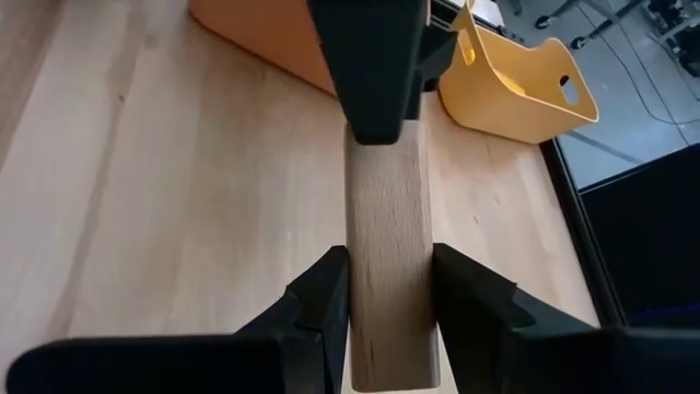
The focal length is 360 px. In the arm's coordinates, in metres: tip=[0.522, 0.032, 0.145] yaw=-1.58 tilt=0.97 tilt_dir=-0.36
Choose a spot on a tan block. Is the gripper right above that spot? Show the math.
Tan block: at (389, 229)
Spot straight below the gripper: (386, 258)
Error right in the picture ≈ -0.007 m
Error up in the picture ≈ 0.003 m
Picture right, in the arm's axes = (cos(yaw), sin(yaw)) = (cos(-1.58), sin(-1.58)) = (-0.009, -1.000)
Picture up, in the arm's axes = (-sin(yaw), cos(yaw)) = (1.000, -0.009)
Move = error right × picture right + error up × picture up = -0.007 × (-0.009, -1.000) + 0.003 × (1.000, -0.009) = (0.003, 0.007) m
New position = tip + move = (0.522, 0.032) + (0.003, 0.007) = (0.525, 0.039) m
Distance to move = √(0.003² + 0.007²) = 0.008 m
Lined up (within 0.02 m)? 0.008 < 0.02, so yes
